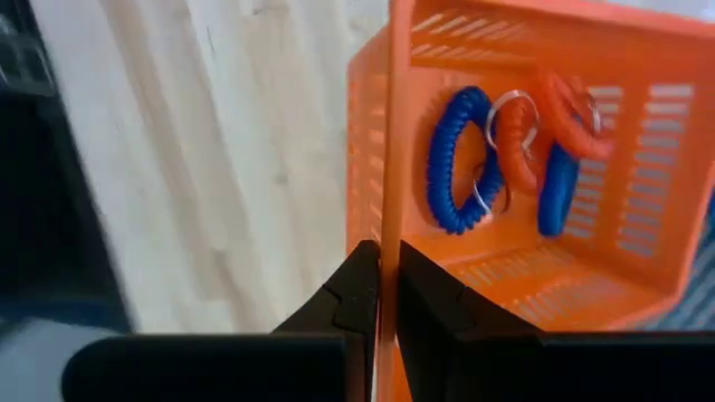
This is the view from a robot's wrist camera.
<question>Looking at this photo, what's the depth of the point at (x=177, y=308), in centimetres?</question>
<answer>roughly 36.3 centimetres</answer>
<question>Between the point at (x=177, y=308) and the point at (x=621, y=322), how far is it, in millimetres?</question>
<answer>roughly 367 millimetres</answer>
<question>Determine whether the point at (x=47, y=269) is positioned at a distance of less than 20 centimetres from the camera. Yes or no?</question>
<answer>no</answer>
